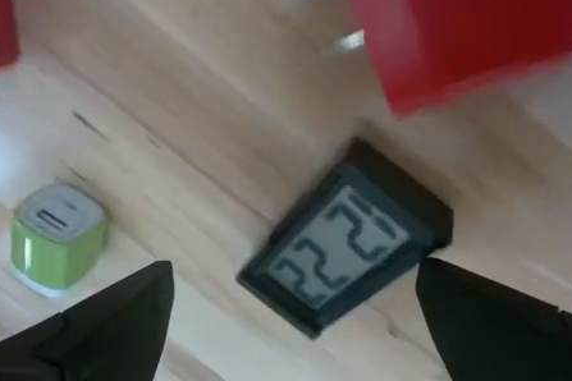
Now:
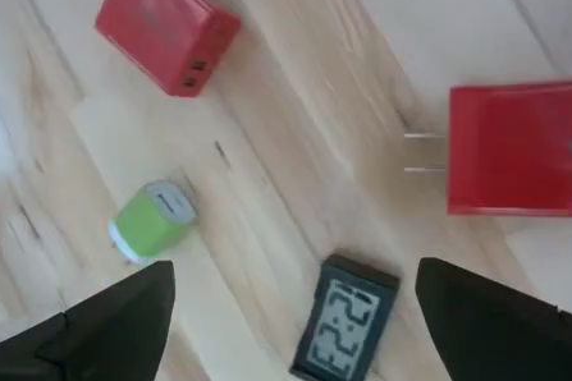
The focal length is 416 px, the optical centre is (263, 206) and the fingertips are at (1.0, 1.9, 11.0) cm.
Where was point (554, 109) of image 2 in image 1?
out of view
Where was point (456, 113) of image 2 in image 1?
out of view
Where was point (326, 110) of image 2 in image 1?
[172, 6]
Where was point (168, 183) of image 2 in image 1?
[52, 186]
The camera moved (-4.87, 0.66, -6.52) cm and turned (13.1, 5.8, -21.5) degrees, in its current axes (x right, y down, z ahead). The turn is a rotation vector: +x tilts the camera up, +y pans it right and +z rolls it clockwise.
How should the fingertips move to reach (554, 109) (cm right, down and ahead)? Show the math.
Match in image 1: out of view, so can't triangulate
Estimated depth: about 13.2 cm
Right of the camera: about 9.4 cm
Down from the camera: about -3.1 cm
Offset = (right, down, depth) - fingertips = (9.4, -3.1, 13.2) - (1.0, 1.9, 11.0) = (8.4, -5.0, 2.2) cm
Would the fingertips close on that exact spot? no
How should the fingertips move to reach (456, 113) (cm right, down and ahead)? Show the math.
Match in image 1: out of view, so can't triangulate
Estimated depth: about 14.4 cm
Right of the camera = (x - centre x) * depth / focal length = (456 - 263) * 14.4 / 416 = 6.7 cm
Down from the camera = (y - centre y) * depth / focal length = (113 - 206) * 14.4 / 416 = -3.2 cm
Offset = (right, down, depth) - fingertips = (6.7, -3.2, 14.4) - (1.0, 1.9, 11.0) = (5.7, -5.1, 3.4) cm
Would the fingertips close on that exact spot? no
